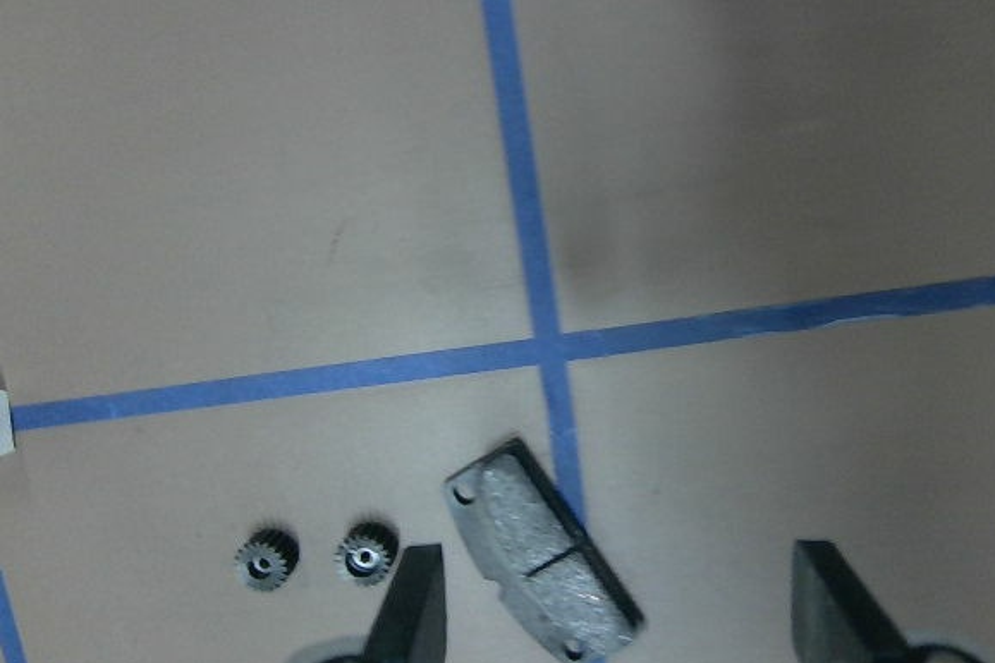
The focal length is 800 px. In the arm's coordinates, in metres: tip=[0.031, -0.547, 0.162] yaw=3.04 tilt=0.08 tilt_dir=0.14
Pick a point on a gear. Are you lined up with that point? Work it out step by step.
Gear: pixel (265, 562)
Spot straight below the gripper: (620, 399)
Error right in the image ~ -0.143 m
Error up in the image ~ -0.068 m
Image right, in the arm's axes = (cos(yaw), sin(yaw)) = (cos(3.04), sin(3.04)) = (-0.995, 0.101)
Image up, in the arm's axes = (-sin(yaw), cos(yaw)) = (-0.101, -0.995)
Move = error right * image right + error up * image up = -0.143 * (-0.995, 0.101) + (-0.068) * (-0.101, -0.995) = (0.149, 0.053) m
Goal = tip + move = (0.031, -0.547) + (0.149, 0.053) = (0.180, -0.494) m
Length of the move = sqrt(0.149**2 + 0.053**2) = 0.158 m
Lined up (within 0.02 m)? 0.158 >= 0.02, so no
